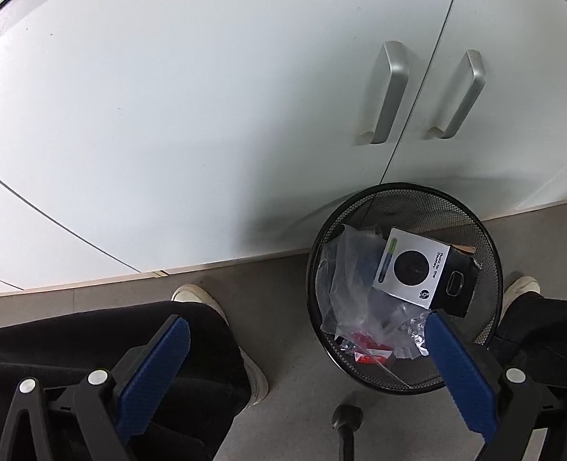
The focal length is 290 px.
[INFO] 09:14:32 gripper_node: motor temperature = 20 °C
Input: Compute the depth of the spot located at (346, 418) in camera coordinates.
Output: 470mm
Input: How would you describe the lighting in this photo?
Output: Soft and fairly even indoor light
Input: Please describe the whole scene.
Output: A black mesh wastebasket holding clear plastic and a black and white box stands on a grey floor in front of white cabinets with silver handles. Someone in dark trousers and light shoes is close by. Blue-padded gripper fingers reach in from the lower left and lower right.
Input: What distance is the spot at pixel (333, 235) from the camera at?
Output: 329mm
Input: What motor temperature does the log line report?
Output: 20 °C
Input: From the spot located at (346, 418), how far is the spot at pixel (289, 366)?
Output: 156mm
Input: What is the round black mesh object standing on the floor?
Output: It is a wastebasket with some rubbish in it.
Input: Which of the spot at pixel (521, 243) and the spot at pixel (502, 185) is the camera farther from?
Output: The spot at pixel (521, 243)
